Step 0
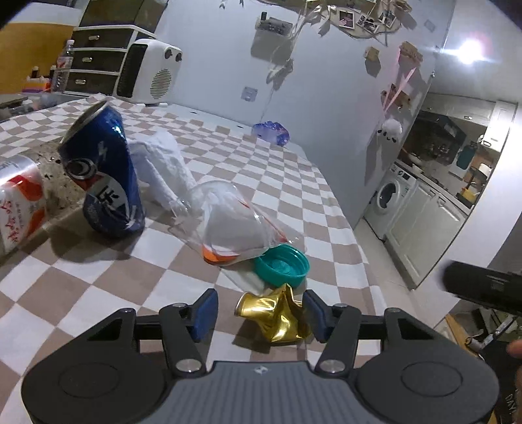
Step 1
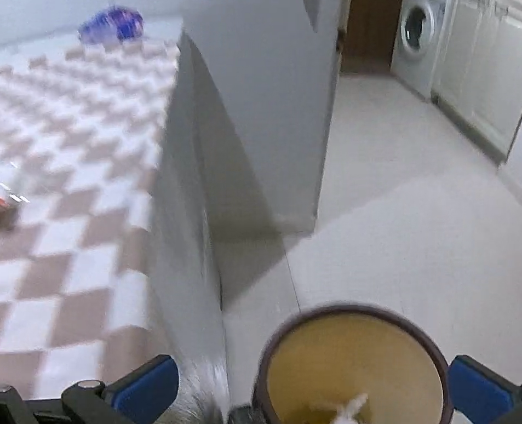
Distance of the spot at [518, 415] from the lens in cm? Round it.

7 cm

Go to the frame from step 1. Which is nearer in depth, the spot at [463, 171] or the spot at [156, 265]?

the spot at [156, 265]

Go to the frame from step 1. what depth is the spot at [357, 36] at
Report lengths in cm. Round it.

297 cm

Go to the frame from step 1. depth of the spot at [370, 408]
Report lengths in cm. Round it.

62 cm

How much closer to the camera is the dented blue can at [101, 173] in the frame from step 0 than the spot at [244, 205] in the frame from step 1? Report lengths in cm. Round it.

119 cm

